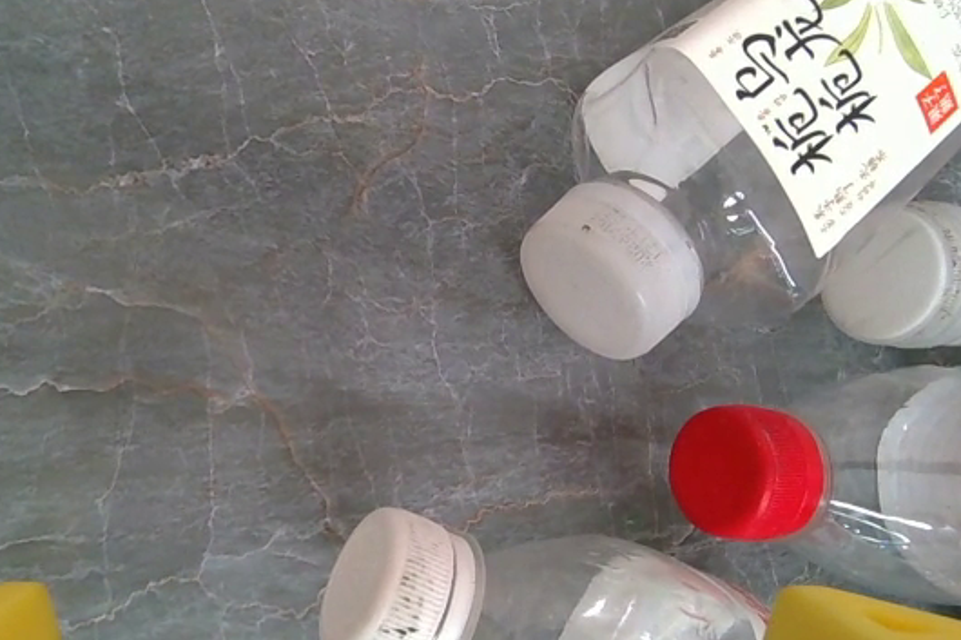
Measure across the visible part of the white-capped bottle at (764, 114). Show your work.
Physical size ≈ 6.0 cm
Opposite edges: (696, 12), (843, 232)
Apparent size = √((843 - 696)² + (232 - 12)²) = 265 px
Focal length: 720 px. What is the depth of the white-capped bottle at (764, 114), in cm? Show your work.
Distance from the camera = focal length · physical size / apparent size = 720 · 6.0 / 265 = 16.3 cm
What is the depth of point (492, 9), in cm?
18.8
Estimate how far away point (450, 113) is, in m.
0.18
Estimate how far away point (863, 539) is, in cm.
17.4
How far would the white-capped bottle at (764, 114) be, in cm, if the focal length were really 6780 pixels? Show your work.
Distance from the camera = focal length · physical size / apparent size = 6780 · 6.0 / 265 = 153.5 cm
